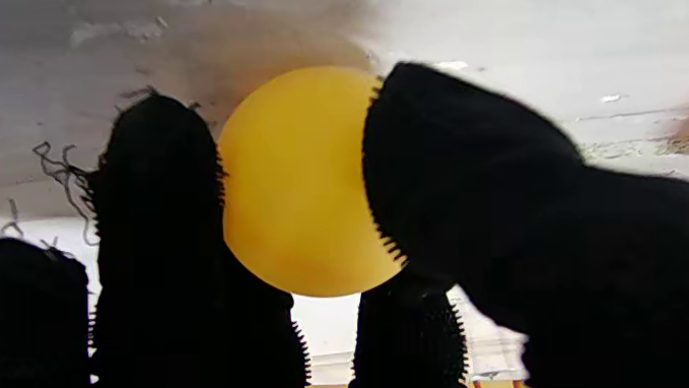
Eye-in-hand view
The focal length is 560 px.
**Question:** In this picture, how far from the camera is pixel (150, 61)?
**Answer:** about 92 mm

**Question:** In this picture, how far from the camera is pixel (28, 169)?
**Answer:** about 112 mm

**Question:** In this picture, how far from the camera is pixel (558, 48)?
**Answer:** about 111 mm

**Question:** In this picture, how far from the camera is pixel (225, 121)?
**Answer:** about 111 mm

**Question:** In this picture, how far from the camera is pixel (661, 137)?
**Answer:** about 152 mm

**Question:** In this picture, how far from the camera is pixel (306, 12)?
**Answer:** about 90 mm

